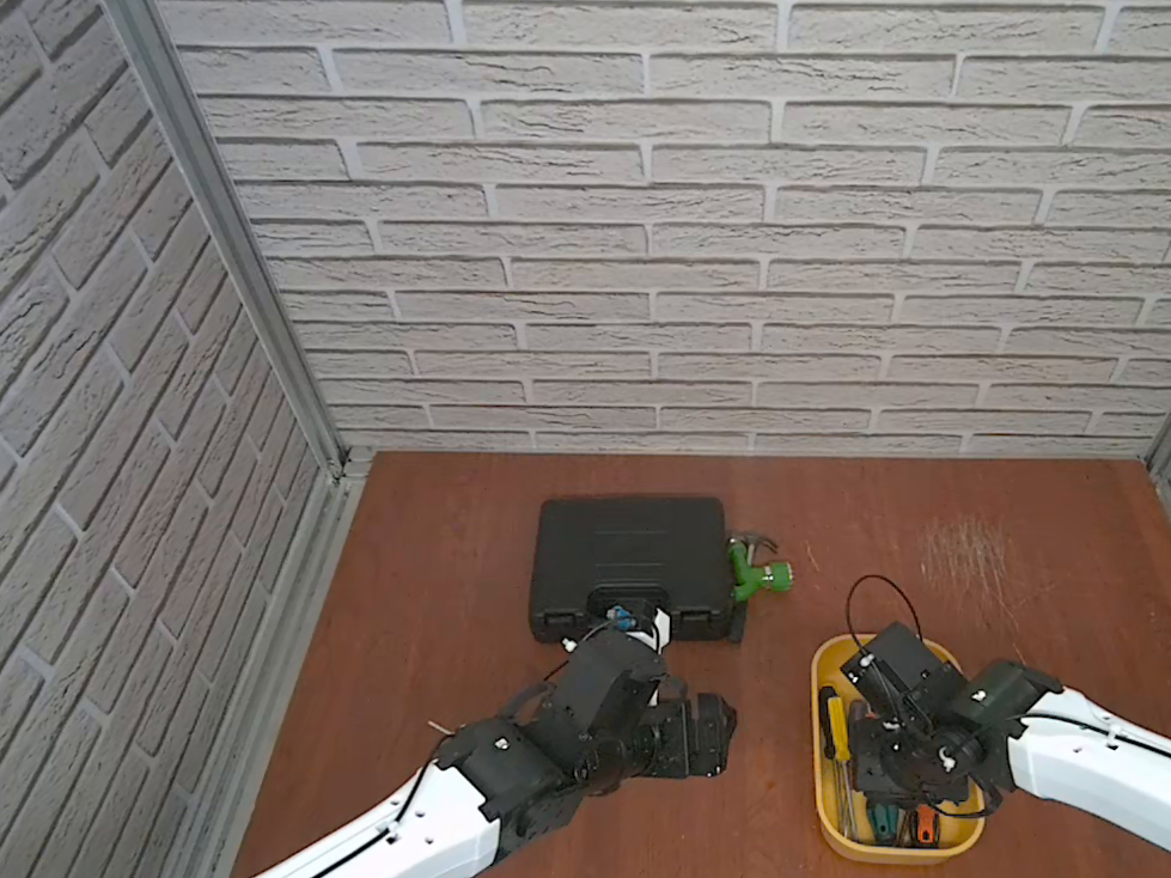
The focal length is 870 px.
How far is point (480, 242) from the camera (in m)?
1.012
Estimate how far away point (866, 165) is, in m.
0.939
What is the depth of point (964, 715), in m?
0.600
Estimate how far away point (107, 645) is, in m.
0.800
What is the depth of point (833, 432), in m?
1.240
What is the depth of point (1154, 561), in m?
1.126
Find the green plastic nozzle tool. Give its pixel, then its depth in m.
(749, 579), 1.066 m
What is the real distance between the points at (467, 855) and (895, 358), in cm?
85.1
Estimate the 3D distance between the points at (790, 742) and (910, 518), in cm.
37.8
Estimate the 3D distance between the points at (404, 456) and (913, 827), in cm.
84.7
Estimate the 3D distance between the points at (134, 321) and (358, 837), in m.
0.614
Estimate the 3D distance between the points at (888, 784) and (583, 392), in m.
0.682
